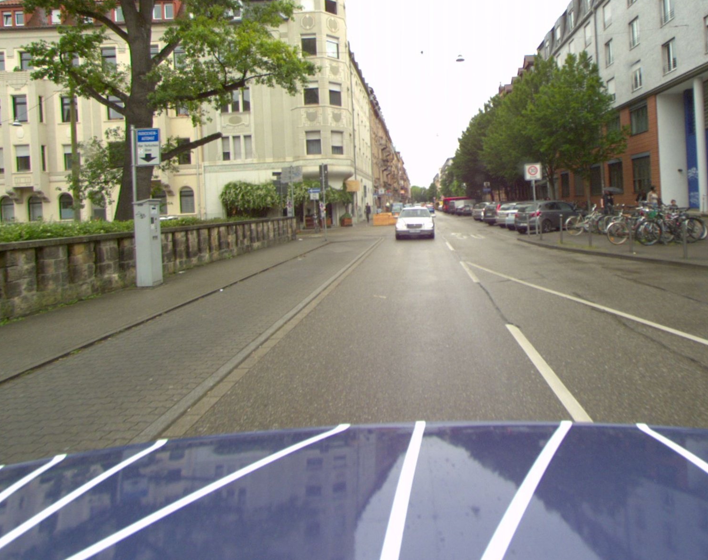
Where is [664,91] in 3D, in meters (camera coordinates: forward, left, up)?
(20.35, -17.22, 10.27)

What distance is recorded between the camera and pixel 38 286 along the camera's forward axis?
25.1ft

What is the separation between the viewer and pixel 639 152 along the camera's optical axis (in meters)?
23.9

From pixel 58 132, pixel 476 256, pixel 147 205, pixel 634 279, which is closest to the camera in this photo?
pixel 634 279

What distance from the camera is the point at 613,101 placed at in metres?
21.6

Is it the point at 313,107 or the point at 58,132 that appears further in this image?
the point at 58,132

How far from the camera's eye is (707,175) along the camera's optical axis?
18582 millimetres

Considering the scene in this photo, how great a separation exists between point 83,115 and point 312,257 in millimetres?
29417

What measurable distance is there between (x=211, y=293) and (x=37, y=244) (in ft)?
9.27

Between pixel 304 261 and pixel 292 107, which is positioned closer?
pixel 304 261

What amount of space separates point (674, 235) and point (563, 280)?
16.3 feet

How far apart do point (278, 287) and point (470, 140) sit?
45.1 m

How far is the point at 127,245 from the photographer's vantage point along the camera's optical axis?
31.4 feet

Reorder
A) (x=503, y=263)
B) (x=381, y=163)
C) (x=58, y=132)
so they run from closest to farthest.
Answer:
1. (x=503, y=263)
2. (x=58, y=132)
3. (x=381, y=163)

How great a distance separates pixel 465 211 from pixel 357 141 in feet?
52.3

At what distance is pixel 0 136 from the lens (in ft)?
117

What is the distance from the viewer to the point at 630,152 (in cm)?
2507

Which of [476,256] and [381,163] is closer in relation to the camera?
[476,256]

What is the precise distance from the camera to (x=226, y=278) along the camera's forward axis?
10883 mm

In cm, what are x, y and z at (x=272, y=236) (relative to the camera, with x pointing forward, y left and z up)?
(1777, 312, 177)

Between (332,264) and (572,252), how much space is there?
7205 mm

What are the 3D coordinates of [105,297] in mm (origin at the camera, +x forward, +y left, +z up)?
(9013, 4511, -227)

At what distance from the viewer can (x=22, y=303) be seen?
7400mm
